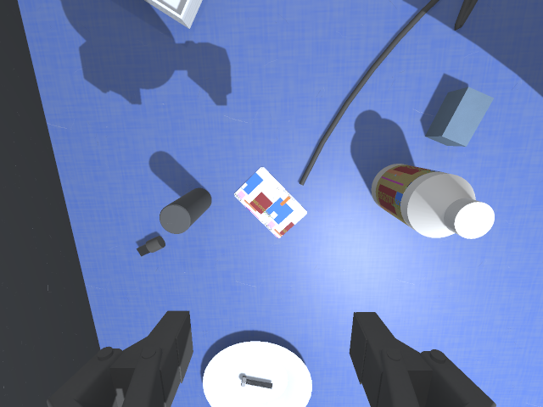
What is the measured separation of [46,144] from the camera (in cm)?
57.3

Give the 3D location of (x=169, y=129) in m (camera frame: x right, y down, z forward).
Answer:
(-0.126, -0.092, 0.315)

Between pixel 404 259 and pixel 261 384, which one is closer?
pixel 404 259

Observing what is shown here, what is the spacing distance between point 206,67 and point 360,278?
338 mm

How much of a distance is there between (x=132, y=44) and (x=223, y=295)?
33.9 cm

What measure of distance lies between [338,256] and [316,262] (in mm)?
31

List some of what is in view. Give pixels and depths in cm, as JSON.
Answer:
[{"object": "plug", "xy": [152, 246], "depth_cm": 33.8}, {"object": "bottle", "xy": [432, 202], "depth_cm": 21.9}, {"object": "card", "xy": [270, 203], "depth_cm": 33.4}, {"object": "cylinder", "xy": [185, 210], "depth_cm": 25.0}, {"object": "plate", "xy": [258, 369], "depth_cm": 39.8}, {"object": "block", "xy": [459, 117], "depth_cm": 27.3}]

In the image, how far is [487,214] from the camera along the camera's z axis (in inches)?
7.66

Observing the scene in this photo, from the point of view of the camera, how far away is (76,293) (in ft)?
2.129

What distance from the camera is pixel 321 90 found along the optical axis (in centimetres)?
30.0

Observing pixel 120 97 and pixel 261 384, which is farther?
pixel 261 384

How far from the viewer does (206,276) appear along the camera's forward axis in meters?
0.364

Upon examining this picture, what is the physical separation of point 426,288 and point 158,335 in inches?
14.92

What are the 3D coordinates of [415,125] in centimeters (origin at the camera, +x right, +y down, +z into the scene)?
(17.4, -9.4, 30.7)

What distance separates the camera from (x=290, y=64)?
0.963ft

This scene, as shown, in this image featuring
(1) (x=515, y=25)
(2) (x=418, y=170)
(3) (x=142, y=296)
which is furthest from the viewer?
(3) (x=142, y=296)

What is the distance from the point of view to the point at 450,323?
14.75 inches

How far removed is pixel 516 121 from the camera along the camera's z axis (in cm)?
30.4
